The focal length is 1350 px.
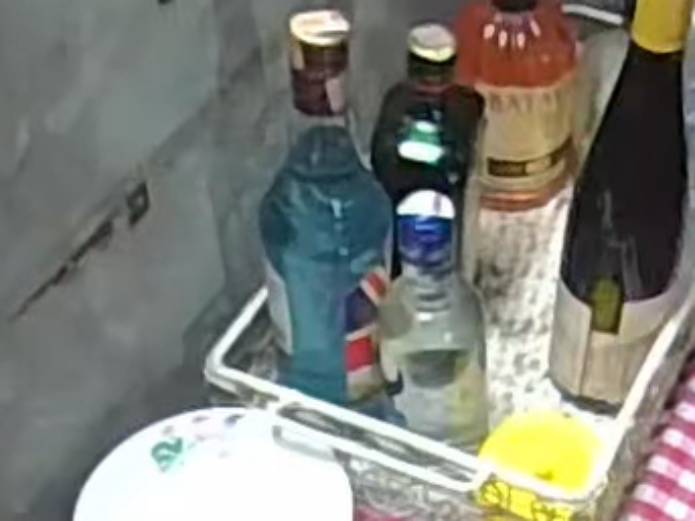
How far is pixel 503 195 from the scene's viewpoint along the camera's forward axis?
3.338ft

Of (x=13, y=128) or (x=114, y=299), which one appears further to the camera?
(x=114, y=299)

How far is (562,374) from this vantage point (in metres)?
0.872

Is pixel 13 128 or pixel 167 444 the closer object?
pixel 13 128

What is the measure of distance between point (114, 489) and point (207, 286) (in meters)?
0.155

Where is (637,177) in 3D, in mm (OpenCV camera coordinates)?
(165, -48, 762)

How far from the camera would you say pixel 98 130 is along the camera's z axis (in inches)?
28.75

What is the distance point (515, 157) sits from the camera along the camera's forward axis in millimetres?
1004

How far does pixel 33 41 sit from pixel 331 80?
14.4 centimetres

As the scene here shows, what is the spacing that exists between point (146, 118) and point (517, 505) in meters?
0.300

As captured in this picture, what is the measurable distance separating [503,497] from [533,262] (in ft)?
0.865

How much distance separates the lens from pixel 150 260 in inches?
31.92

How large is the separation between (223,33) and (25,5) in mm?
178

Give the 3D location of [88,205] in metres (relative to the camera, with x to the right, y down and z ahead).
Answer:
(-0.137, -0.028, 0.744)

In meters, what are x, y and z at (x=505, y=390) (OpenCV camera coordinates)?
(0.106, 0.087, 0.903)

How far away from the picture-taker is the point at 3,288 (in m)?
0.699

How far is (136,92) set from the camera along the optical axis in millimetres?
750

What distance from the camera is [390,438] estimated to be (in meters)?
0.786

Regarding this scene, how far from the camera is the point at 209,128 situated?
2.717ft

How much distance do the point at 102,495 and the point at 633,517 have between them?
313mm
